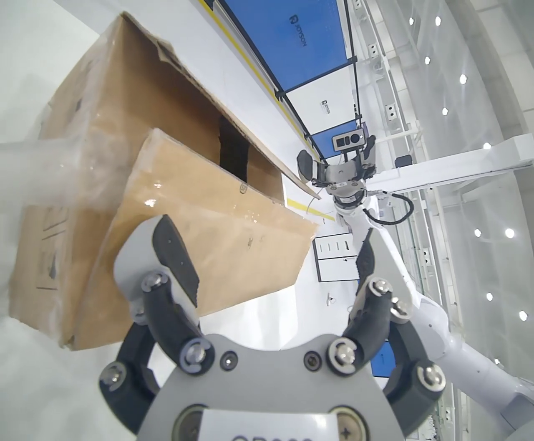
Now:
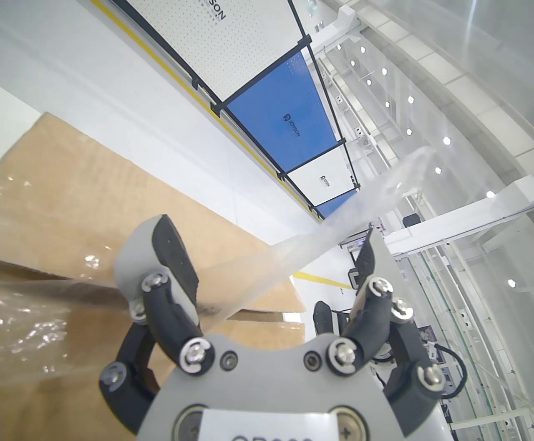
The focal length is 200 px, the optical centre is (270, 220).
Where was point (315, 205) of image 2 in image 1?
[311, 134]
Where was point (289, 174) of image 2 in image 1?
[288, 94]
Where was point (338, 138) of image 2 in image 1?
[348, 55]
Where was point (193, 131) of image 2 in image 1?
[182, 26]
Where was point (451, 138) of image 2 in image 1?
[468, 77]
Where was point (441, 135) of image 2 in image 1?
[459, 71]
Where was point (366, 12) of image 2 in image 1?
out of view
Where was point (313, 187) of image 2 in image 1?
[312, 112]
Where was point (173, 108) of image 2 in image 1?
out of view
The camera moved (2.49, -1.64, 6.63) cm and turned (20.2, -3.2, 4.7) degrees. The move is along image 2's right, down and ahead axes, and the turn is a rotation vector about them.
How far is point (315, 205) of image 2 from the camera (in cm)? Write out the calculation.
Match in image 1: (311, 134)
Lens distortion: small
Without the rotation = (311, 134) rotated by (-20.2, 3.2, -4.7) degrees = (315, 206)
Parallax in y = 206 − 205 = 1 px, too small to triangulate
Depth by eye ≈ 405.1 cm
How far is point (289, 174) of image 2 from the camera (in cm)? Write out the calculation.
Match in image 1: (288, 94)
Lens distortion: small
Without the rotation = (288, 94) rotated by (-20.2, 3.2, -4.7) degrees = (290, 176)
Parallax in y = 176 − 174 = 2 px, too small to triangulate
Depth by eye ≈ 319.3 cm
